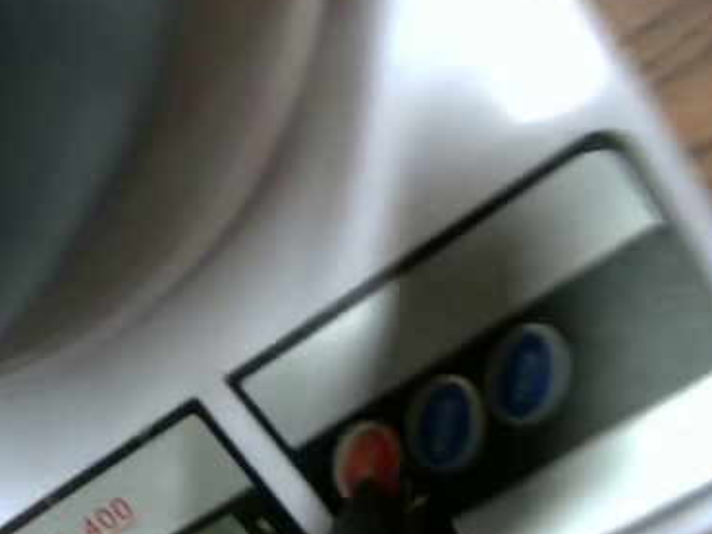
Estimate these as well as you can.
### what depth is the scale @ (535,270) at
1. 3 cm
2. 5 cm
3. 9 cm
3. 9 cm

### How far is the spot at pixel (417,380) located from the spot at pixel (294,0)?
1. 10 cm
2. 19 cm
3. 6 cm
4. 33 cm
3. 6 cm

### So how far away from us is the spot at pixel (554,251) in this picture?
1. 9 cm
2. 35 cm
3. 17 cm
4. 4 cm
1. 9 cm

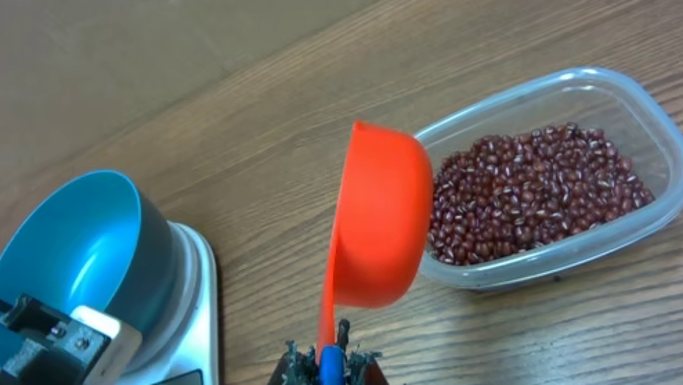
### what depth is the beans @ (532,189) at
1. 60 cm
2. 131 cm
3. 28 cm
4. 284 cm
3. 28 cm

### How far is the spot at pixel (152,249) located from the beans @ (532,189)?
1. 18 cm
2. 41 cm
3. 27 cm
3. 27 cm

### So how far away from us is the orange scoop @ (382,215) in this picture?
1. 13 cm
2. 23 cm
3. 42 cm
1. 13 cm

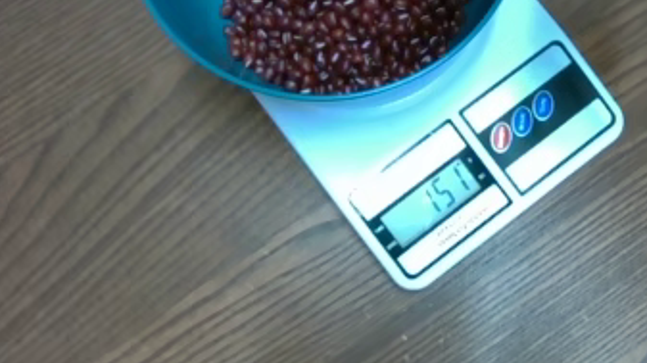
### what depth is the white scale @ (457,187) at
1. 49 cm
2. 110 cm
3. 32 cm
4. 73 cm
3. 32 cm

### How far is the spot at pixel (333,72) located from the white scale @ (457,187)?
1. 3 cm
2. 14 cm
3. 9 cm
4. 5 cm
3. 9 cm

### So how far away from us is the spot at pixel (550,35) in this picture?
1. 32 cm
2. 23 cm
1. 32 cm

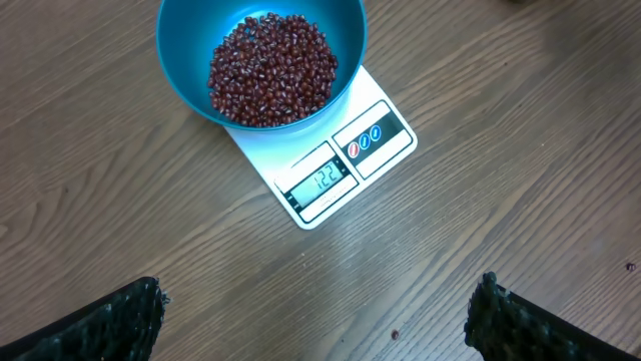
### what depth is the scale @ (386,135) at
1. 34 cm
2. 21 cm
1. 34 cm

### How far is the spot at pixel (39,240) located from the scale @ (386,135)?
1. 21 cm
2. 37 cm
2. 37 cm

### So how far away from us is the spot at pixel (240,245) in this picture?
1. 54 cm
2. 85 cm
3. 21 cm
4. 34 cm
4. 34 cm

